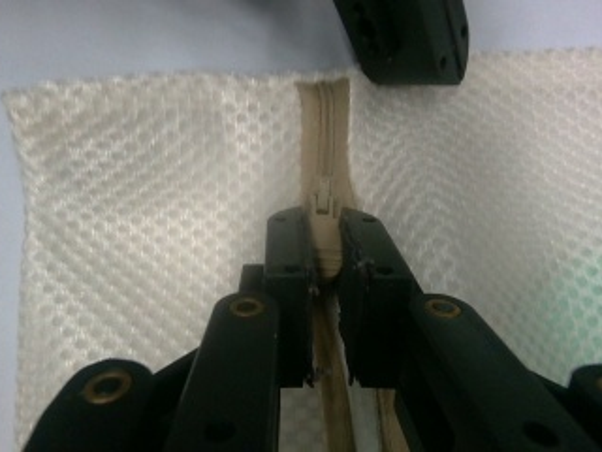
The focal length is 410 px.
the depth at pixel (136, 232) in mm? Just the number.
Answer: 109
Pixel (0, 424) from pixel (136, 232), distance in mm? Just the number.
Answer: 61
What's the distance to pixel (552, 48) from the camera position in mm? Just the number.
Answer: 138
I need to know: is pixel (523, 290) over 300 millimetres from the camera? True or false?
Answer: False.
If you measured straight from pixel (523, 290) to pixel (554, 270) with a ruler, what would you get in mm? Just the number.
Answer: 11
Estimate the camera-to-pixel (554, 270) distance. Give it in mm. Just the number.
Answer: 120
